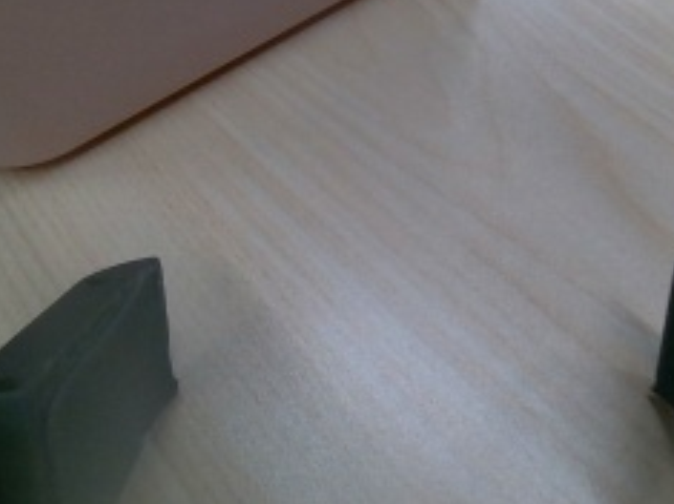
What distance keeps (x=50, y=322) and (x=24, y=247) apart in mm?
51

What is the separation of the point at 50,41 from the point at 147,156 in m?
0.038

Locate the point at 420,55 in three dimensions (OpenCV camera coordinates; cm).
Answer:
(1.9, -4.4, 13.8)

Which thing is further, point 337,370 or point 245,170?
point 245,170

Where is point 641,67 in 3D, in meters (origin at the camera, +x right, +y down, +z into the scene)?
(0.067, -0.041, 0.135)

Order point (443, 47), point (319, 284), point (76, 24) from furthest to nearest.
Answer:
point (443, 47), point (319, 284), point (76, 24)

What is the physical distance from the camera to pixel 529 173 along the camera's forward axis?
0.400 feet

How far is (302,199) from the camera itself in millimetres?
121

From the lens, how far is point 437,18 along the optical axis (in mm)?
144

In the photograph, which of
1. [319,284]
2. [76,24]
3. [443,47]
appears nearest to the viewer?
[76,24]

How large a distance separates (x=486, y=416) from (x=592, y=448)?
17 mm

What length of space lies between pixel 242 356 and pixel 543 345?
0.051 meters

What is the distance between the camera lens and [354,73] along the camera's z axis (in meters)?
0.136

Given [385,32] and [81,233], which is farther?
[385,32]

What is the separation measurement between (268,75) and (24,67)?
55mm

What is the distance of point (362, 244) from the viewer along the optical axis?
0.378 ft

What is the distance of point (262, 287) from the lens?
0.112 meters

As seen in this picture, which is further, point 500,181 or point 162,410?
point 500,181

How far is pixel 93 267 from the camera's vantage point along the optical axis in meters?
0.115

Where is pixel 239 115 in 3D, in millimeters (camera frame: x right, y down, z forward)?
(-20, -28, 131)

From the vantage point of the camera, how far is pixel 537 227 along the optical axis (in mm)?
116

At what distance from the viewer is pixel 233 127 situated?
130 mm
